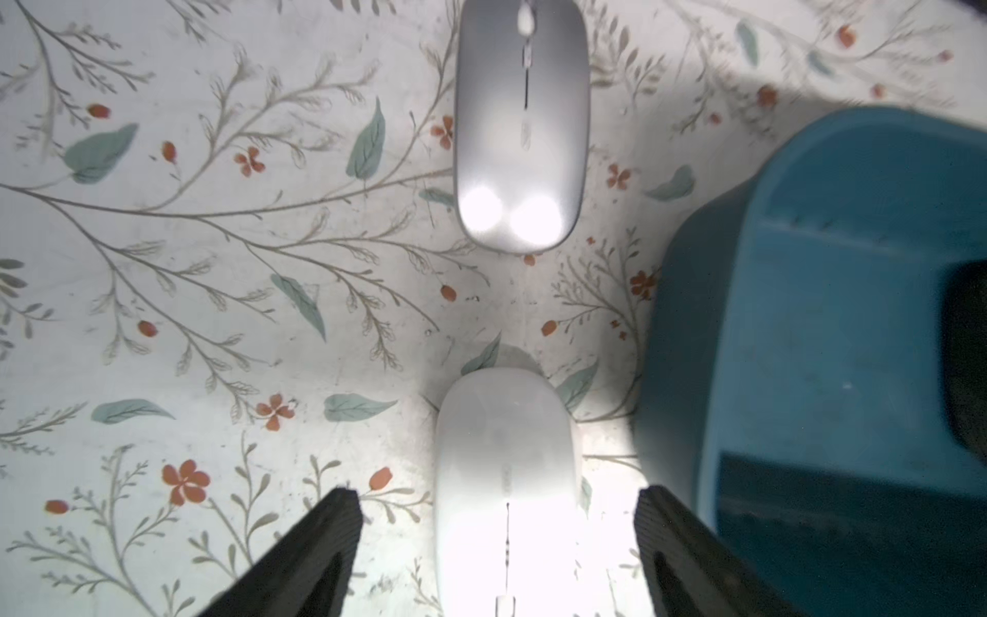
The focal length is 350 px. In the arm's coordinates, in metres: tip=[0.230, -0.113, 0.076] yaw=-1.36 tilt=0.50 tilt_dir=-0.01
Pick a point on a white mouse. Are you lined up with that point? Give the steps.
White mouse: at (505, 433)
Going straight down, the gripper lands at: (480, 447)
Error right in the picture ≈ 0.010 m
Error up in the picture ≈ 0.004 m
Picture right, in the arm's axes = (cos(yaw), sin(yaw)) = (cos(-1.36), sin(-1.36)) = (0.209, -0.978)
Picture up, in the arm's axes = (-sin(yaw), cos(yaw)) = (0.978, 0.209)
Move = error right × picture right + error up × picture up = 0.010 × (0.209, -0.978) + 0.004 × (0.978, 0.209) = (0.006, -0.009) m
New position = tip + move = (0.230, -0.113) + (0.006, -0.009) = (0.236, -0.122) m
Length of the move = √(0.006² + (-0.009)²) = 0.011 m
Lined up (within 0.02 m)? 0.011 < 0.02, so yes
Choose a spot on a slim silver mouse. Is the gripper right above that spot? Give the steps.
Slim silver mouse: at (522, 71)
Going straight down, the gripper lands at: (480, 447)
Error right in the picture ≈ 0.019 m
Error up in the picture ≈ 0.141 m
Picture right, in the arm's axes = (cos(yaw), sin(yaw)) = (cos(-1.36), sin(-1.36)) = (0.209, -0.978)
Picture up, in the arm's axes = (-sin(yaw), cos(yaw)) = (0.978, 0.209)
Move = error right × picture right + error up × picture up = 0.019 × (0.209, -0.978) + 0.141 × (0.978, 0.209) = (0.142, 0.011) m
New position = tip + move = (0.230, -0.113) + (0.142, 0.011) = (0.372, -0.102) m
Length of the move = √(0.142² + 0.011²) = 0.142 m
Lined up (within 0.02 m)? 0.142 ≥ 0.02, so no
